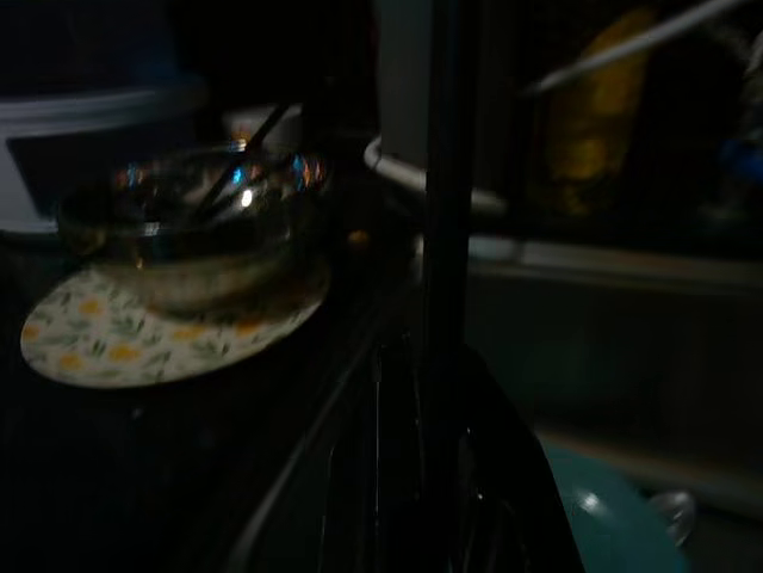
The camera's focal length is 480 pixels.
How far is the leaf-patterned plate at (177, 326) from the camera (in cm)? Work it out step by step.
Physical size ≈ 16.8 cm
Edge pixels: (21, 332), (305, 322)
Size in pixels = sqrt((305 - 21)^2 + (332 - 322)^2) = 284 px
Distance from the camera = focal length * physical size / size in pixels = 480 * 16.8 / 284 = 28.4 cm
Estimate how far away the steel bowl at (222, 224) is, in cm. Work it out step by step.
Physical size ≈ 13.7 cm
Edge pixels: (81, 255), (321, 203)
Size in pixels = sqrt((321 - 81)^2 + (255 - 203)^2) = 246 px
Distance from the camera = focal length * physical size / size in pixels = 480 * 13.7 / 246 = 26.7 cm
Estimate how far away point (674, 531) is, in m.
0.36
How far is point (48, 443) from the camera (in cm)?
21.7
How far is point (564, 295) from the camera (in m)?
0.37
